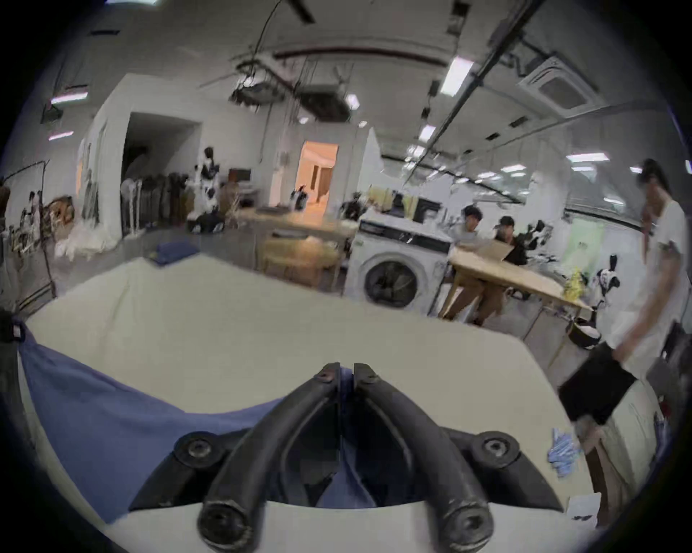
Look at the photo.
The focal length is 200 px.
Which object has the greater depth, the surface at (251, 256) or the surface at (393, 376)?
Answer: The surface at (251, 256)
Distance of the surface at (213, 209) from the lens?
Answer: 3.04 metres
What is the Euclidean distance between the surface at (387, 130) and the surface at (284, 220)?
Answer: 8.13 metres
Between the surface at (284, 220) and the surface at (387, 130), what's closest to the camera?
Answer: The surface at (284, 220)
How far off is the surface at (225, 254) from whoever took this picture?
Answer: 2.42 metres
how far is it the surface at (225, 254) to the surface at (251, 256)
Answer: 0.36 metres
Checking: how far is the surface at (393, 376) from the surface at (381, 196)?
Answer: 7.29 metres
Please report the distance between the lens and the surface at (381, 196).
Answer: 6.95 metres
